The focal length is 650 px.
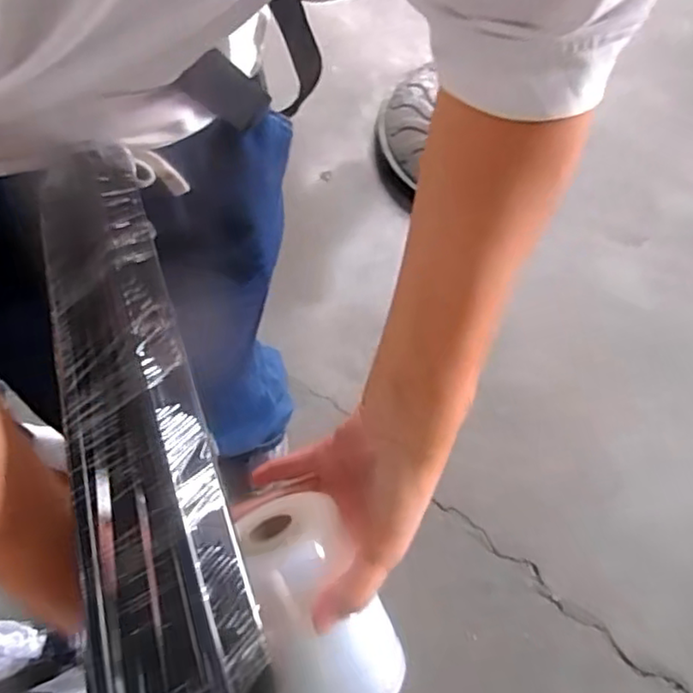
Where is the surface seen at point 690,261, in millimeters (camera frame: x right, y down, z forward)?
(668, -165, 1339)

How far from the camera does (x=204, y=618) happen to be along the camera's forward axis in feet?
0.930

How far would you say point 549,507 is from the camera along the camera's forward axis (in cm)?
116.7

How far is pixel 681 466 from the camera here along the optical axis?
1206 millimetres

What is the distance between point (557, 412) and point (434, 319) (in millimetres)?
986

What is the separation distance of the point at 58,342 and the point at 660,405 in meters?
1.181

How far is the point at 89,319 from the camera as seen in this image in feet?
1.047

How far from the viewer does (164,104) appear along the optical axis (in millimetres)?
379

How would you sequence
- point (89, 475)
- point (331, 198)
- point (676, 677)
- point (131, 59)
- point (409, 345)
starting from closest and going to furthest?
1. point (131, 59)
2. point (89, 475)
3. point (409, 345)
4. point (676, 677)
5. point (331, 198)

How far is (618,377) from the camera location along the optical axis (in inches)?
49.82

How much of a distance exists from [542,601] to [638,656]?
16.3cm

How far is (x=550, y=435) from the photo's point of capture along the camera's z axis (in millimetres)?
1215

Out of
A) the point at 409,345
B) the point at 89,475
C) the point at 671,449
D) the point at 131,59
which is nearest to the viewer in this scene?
the point at 131,59

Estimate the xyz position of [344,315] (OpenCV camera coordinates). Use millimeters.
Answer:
(-6, -61, 1308)

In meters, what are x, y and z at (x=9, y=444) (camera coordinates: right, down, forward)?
(-0.165, 0.048, 0.306)

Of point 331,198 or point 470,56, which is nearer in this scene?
point 470,56

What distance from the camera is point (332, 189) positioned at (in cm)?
139.3

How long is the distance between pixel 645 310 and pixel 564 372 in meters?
0.212

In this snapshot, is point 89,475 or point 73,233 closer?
point 89,475

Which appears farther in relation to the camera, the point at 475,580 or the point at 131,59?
the point at 475,580

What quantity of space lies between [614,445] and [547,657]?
0.391 m

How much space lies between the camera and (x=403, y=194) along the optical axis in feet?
4.557
